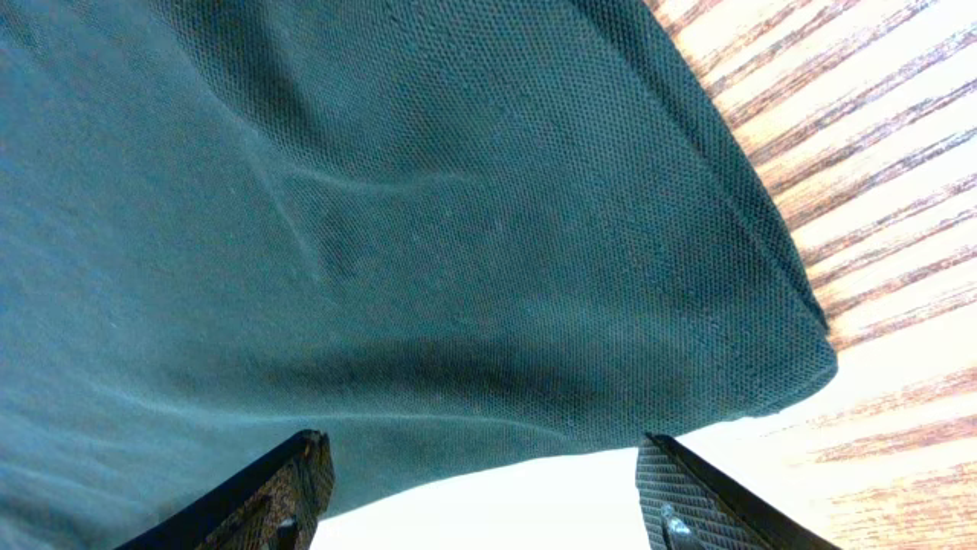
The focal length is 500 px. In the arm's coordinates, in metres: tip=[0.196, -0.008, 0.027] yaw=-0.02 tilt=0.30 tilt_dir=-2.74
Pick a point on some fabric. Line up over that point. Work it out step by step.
Fabric: at (391, 223)
Going straight down, the gripper lands at: (526, 331)
Error right in the picture ≈ -0.036 m
Error up in the picture ≈ 0.025 m
Picture right, in the arm's axes = (cos(yaw), sin(yaw)) = (cos(-0.02), sin(-0.02)) = (1.000, -0.020)
Picture up, in the arm's axes = (-sin(yaw), cos(yaw)) = (0.020, 1.000)
Move = error right × picture right + error up × picture up = -0.036 × (1.000, -0.020) + 0.025 × (0.020, 1.000) = (-0.035, 0.026) m
New position = tip + move = (0.196, -0.008) + (-0.035, 0.026) = (0.161, 0.018) m
Distance to move = √((-0.035)² + 0.026²) = 0.044 m
Lined up to begin with (within 0.02 m)? 0.044 ≥ 0.02, so no
